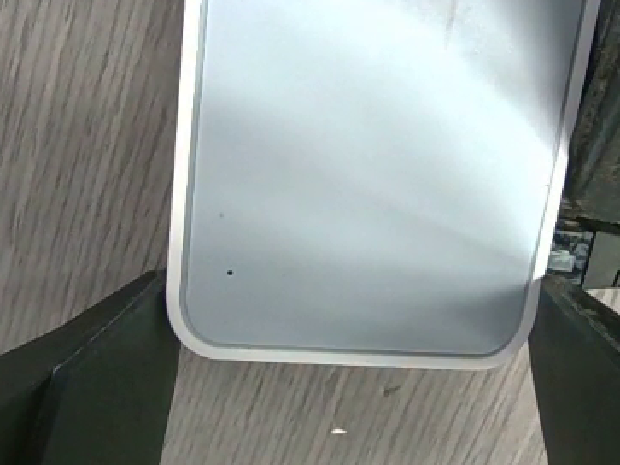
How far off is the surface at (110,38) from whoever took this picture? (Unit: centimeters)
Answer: 13.8 cm
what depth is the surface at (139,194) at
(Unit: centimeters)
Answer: 14.8 cm
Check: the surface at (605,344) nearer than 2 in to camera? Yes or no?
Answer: No
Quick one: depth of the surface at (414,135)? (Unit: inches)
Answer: 4.9 in
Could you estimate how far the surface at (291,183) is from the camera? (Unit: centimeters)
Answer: 12.6 cm
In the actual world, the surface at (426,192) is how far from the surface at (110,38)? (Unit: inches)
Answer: 2.6 in
